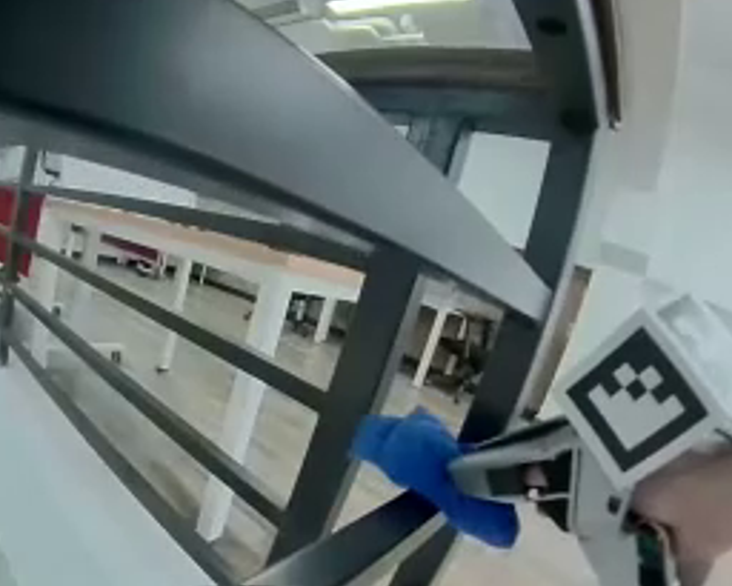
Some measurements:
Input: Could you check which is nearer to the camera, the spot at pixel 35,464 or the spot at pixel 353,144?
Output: the spot at pixel 353,144
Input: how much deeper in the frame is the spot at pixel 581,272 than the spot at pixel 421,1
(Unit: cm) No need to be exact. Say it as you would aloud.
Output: seventy-two centimetres
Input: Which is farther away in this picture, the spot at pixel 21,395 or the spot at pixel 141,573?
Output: the spot at pixel 21,395
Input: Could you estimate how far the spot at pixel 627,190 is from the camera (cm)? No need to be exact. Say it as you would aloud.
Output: three hundred fifty-two centimetres
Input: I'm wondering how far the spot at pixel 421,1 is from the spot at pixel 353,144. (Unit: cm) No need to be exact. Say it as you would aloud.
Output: three hundred sixty-seven centimetres
